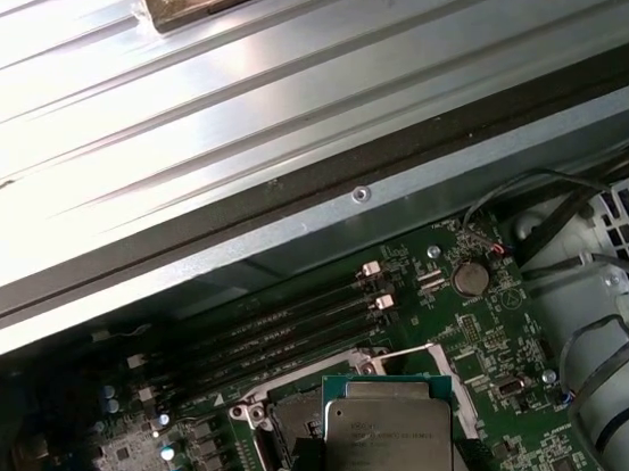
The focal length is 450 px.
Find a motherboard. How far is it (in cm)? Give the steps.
Position in the image: (209, 399)
Edges: (89, 380), (555, 358)
Span in the image = sqrt((555 - 89)^2 + (380 - 358)^2) = 467 px
Physical span: about 28.3 cm
Depth = focal length * physical span / span in the image = 450 * 28.3 / 467 = 27.3 cm
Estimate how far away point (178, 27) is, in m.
0.315
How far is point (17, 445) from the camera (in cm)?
24.5
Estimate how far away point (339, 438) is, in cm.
14.5
